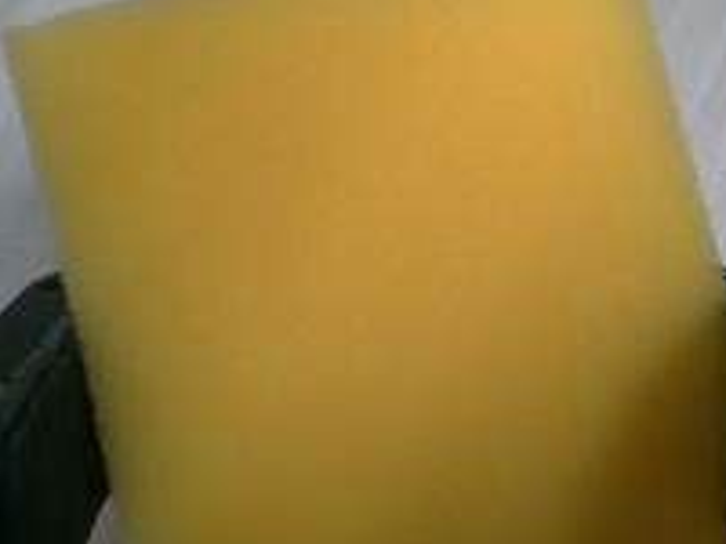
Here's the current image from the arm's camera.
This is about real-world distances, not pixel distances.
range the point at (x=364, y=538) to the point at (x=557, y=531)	20 mm.
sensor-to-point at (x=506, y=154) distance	79 mm.
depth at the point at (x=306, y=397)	77 mm.
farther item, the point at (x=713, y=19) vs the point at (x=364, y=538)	The point at (x=713, y=19).
